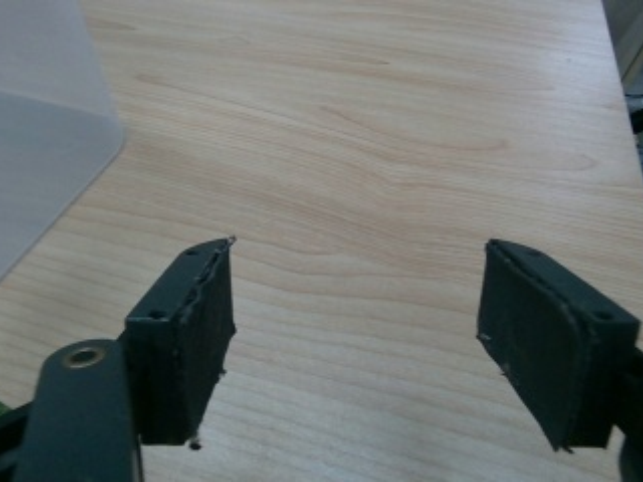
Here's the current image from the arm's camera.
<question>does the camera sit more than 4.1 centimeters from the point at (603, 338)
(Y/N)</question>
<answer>Y</answer>
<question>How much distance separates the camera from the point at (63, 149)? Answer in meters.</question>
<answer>0.182 meters from the camera.</answer>
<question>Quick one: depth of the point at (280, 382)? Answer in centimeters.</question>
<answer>Somewhere near 14.4 centimeters.</answer>
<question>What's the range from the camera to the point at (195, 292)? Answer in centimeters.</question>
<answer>Close to 7.9 centimeters.</answer>
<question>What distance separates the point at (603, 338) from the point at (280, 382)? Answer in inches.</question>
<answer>Estimated: 4.0 inches.</answer>
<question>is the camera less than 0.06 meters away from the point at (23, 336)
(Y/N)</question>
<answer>N</answer>
